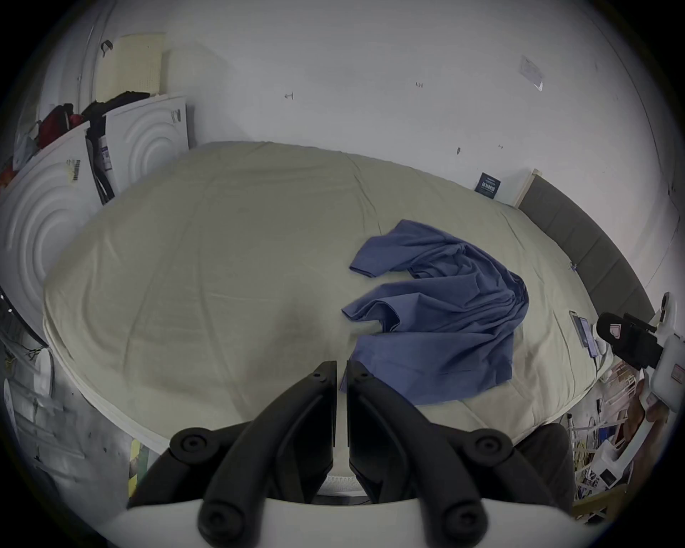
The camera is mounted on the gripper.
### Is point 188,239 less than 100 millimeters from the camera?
no

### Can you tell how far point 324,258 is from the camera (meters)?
0.331 meters

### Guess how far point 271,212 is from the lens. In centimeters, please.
39.5 centimeters

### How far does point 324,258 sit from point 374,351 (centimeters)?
17.6 centimeters

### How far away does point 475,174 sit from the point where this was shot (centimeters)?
99.6 centimeters

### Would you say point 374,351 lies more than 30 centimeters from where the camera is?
no

